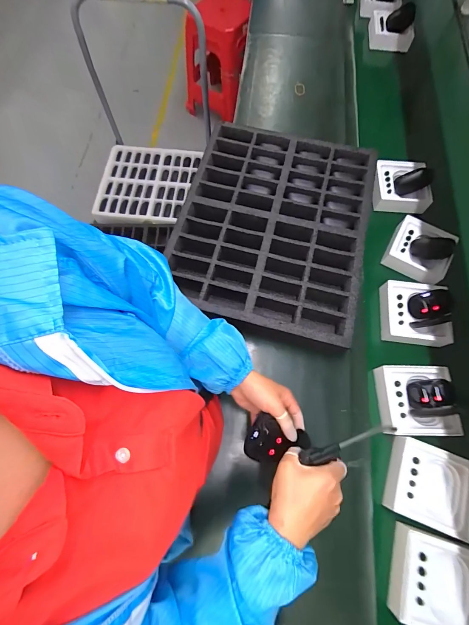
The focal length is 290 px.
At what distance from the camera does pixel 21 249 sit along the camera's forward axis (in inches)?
7.35

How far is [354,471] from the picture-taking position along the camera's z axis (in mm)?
590

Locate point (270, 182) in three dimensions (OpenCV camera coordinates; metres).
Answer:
(0.092, -0.331, 0.748)

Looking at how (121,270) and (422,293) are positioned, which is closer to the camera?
(121,270)

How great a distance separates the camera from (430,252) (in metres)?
0.719

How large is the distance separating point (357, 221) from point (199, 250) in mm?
379

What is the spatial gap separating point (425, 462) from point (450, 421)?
3.74 inches

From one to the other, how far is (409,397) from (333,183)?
528mm

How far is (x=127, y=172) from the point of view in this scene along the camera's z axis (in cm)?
156.2

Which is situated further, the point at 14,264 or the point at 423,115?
the point at 423,115

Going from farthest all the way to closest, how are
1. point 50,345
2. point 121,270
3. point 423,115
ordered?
point 423,115 → point 121,270 → point 50,345

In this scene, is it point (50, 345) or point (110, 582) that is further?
point (110, 582)

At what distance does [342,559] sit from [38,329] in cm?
66.0

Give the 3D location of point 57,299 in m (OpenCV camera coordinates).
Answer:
(-0.115, -0.008, 0.190)

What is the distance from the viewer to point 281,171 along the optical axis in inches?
29.95

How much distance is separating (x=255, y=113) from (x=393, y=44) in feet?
2.075

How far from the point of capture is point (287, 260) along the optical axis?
2.178 feet

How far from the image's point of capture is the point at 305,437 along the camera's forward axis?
16.46 inches

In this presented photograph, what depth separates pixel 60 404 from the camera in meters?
0.185

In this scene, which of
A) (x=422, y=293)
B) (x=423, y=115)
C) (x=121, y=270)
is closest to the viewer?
(x=121, y=270)

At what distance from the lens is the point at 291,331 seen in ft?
1.983

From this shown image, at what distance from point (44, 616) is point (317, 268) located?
2.073 ft

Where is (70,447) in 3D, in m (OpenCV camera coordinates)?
(-0.106, 0.088, 0.190)
